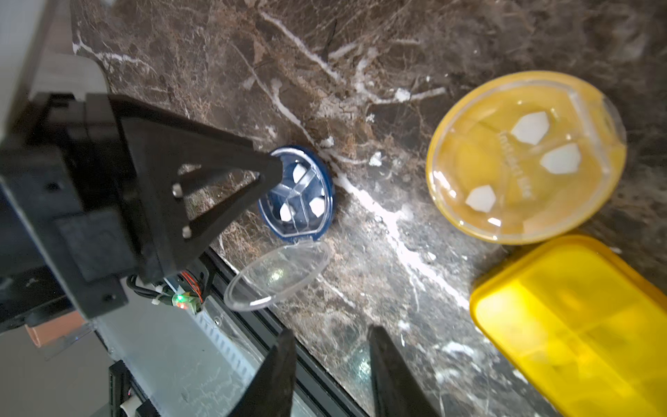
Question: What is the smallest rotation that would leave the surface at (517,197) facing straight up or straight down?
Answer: 28°

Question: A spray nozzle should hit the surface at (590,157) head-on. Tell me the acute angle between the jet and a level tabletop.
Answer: 57°

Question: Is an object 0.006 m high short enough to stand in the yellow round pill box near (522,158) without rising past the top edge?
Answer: yes

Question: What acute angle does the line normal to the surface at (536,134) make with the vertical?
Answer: 9°

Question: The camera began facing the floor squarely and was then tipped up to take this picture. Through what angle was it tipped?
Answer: 31°

